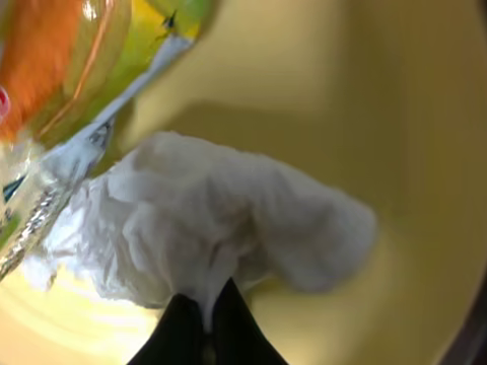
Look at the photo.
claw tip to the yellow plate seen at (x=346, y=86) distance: 7 cm
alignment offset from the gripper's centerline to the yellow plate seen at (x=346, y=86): right: 4 cm, up: 6 cm
